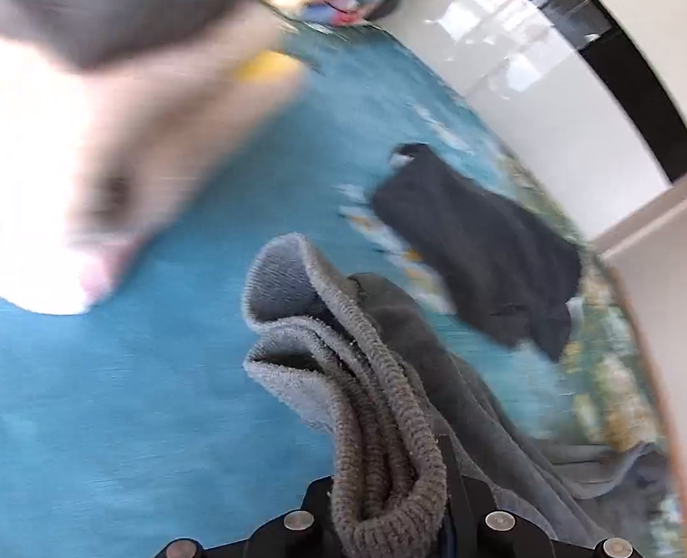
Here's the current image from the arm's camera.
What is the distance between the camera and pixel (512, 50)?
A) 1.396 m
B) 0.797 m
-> A) 1.396 m
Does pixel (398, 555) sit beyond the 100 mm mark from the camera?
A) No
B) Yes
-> A) No
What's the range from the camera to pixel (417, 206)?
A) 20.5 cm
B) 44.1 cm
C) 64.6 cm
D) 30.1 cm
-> B) 44.1 cm
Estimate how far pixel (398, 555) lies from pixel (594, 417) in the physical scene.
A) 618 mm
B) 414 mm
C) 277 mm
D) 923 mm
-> A) 618 mm
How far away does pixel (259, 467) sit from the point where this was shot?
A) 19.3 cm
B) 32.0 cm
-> A) 19.3 cm
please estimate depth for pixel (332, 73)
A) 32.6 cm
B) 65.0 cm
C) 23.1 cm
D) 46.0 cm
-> B) 65.0 cm
